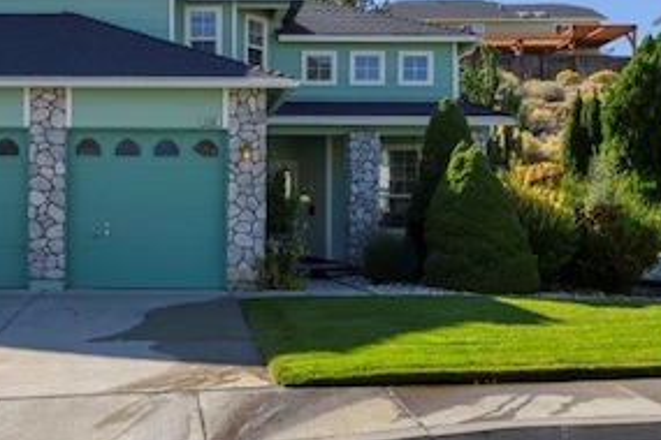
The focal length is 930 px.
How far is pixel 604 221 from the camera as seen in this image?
1705cm

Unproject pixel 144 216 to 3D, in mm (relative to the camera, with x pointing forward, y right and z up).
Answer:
(14575, -2950, 45)

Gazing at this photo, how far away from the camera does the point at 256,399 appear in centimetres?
786

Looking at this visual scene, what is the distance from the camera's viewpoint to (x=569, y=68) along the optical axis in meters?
48.4

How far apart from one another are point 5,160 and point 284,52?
9.29 meters

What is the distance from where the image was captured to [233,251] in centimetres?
1469

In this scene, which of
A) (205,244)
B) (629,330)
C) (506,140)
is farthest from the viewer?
(506,140)

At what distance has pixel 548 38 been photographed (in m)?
54.2

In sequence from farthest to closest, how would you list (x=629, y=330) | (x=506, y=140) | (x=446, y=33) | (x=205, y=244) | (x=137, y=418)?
(x=506, y=140)
(x=446, y=33)
(x=205, y=244)
(x=629, y=330)
(x=137, y=418)

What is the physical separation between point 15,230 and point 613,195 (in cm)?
1070

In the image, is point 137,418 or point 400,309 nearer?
point 137,418

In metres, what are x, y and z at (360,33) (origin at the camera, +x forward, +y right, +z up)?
(22.33, 0.70, 4.46)

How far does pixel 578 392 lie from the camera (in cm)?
805

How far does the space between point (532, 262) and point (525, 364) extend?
7045 millimetres

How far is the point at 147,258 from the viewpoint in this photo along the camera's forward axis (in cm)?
1456

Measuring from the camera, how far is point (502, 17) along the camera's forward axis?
59151 millimetres

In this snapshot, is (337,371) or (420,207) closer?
(337,371)

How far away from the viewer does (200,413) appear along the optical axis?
7502mm

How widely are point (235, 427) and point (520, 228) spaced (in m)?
9.30

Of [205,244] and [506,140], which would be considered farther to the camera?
[506,140]

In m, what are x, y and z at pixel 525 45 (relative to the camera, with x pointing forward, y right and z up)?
(49.65, 9.83, 9.07)

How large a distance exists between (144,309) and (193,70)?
4.19 m

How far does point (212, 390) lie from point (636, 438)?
3314mm
